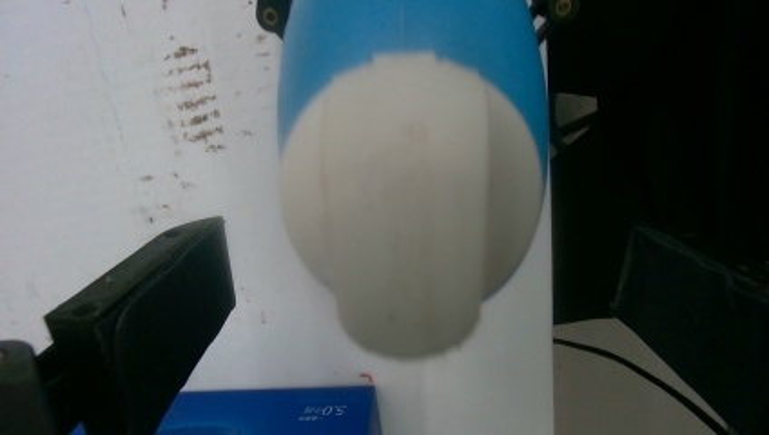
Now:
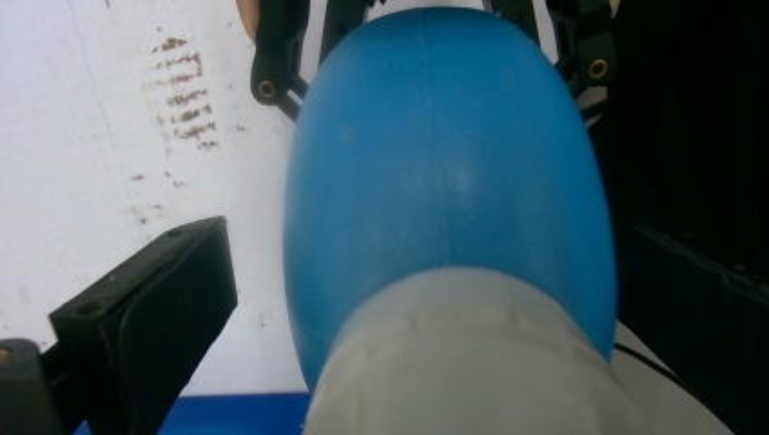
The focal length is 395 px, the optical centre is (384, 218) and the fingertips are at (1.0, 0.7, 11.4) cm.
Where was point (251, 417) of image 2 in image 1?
[250, 413]
